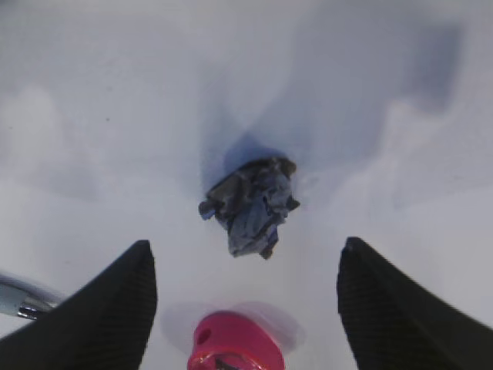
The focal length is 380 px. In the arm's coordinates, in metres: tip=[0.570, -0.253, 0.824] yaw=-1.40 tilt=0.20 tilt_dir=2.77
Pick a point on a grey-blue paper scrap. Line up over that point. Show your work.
Grey-blue paper scrap: at (252, 200)
Going straight down, the gripper lands at: (245, 236)
Offset right in the image ≈ 0.002 m
Offset up in the image ≈ 0.010 m
Image right, in the arm's axes = (cos(yaw), sin(yaw)) = (cos(-1.40), sin(-1.40)) = (0.170, -0.985)
Image up, in the arm's axes = (-sin(yaw), cos(yaw)) = (0.985, 0.170)
Move = offset right × image right + offset up × image up = 0.002 × (0.170, -0.985) + 0.010 × (0.985, 0.170) = (0.010, 0.000) m
New position = tip + move = (0.570, -0.253) + (0.010, 0.000) = (0.580, -0.253) m
Distance to move = √(0.010² + 0.000²) = 0.010 m
Lined up before the move (within 0.02 m)? 0.010 < 0.02, so yes
